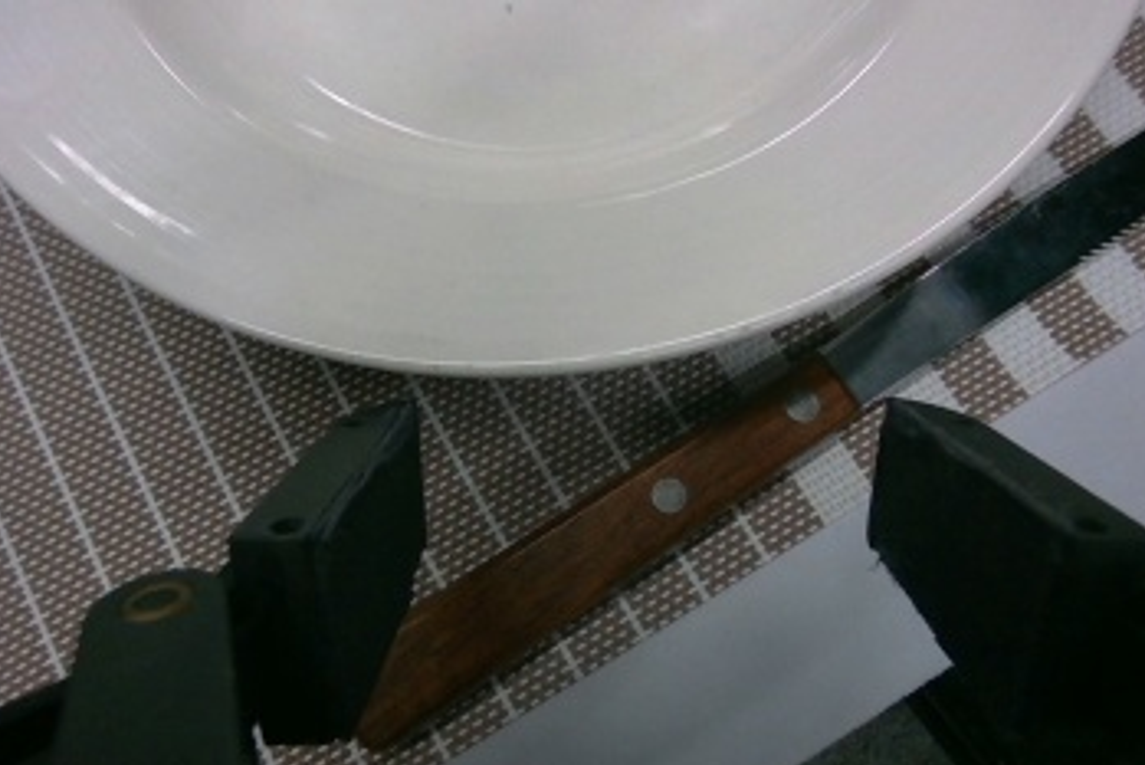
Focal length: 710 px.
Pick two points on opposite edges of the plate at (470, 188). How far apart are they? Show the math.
Actual size ≈ 13.8 cm
Edges: (11, 187), (1002, 187)
Size in pixels = 1002 − 11 = 991 px
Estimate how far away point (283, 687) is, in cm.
6.7
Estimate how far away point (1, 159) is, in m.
0.099
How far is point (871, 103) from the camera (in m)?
0.111
